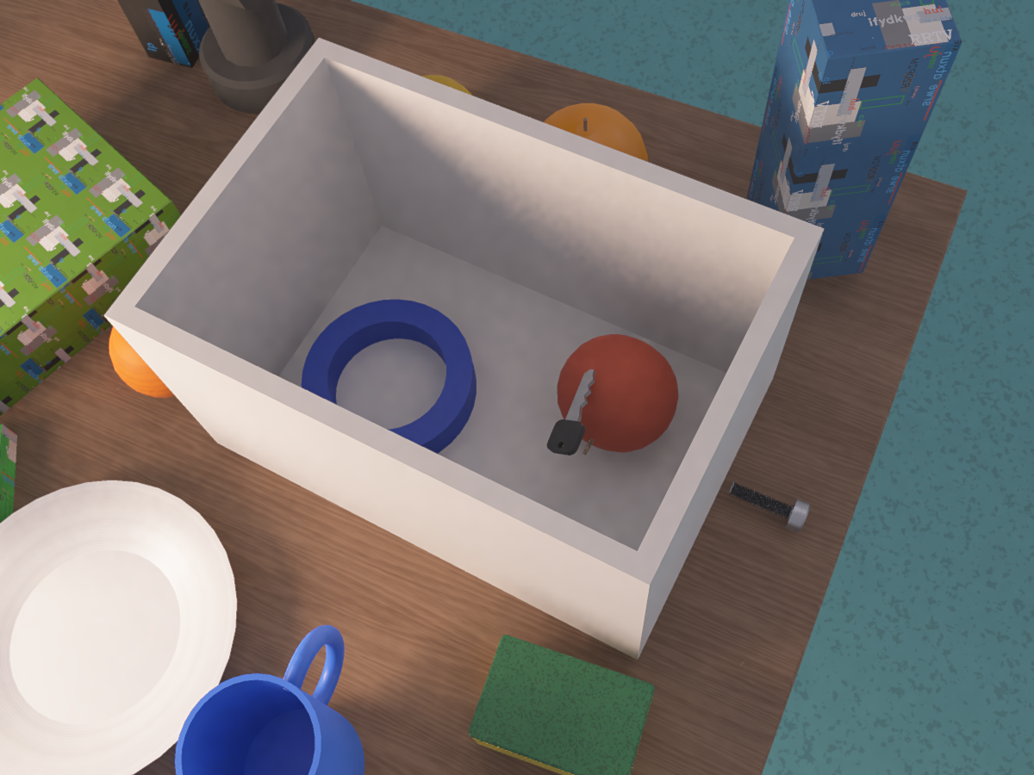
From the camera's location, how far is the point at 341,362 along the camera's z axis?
2.233ft

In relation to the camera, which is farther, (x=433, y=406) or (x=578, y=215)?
(x=433, y=406)

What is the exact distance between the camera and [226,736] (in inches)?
21.65

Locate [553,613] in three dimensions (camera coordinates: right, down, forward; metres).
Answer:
(0.021, 0.131, 0.603)

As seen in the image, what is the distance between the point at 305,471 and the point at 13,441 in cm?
21.8

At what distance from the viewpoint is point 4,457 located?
0.67m

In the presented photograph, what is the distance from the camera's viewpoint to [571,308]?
694 millimetres

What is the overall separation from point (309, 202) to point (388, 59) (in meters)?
0.22

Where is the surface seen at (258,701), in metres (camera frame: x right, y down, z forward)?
(-0.137, 0.167, 0.552)

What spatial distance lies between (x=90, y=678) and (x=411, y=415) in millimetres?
245

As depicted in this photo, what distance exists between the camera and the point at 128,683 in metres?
0.61

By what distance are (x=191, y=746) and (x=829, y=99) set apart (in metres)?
0.45

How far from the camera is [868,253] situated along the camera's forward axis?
0.67 meters

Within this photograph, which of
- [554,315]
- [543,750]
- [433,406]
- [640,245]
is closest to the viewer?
[543,750]

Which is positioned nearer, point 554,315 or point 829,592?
point 554,315

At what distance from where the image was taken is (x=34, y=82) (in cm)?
73.8

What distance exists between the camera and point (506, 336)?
689mm
